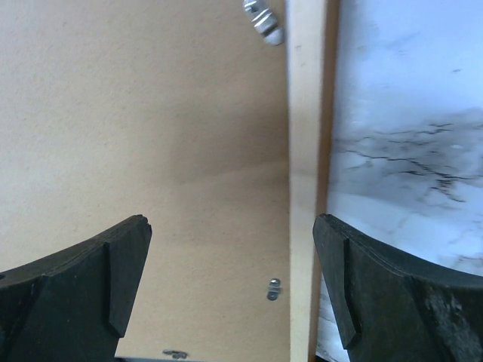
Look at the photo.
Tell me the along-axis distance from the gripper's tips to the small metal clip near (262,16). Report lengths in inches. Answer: 2.5 in
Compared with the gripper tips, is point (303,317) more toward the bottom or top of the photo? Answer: Bottom
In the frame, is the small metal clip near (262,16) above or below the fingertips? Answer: Above
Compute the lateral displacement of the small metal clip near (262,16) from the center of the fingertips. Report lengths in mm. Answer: Right by 15 mm
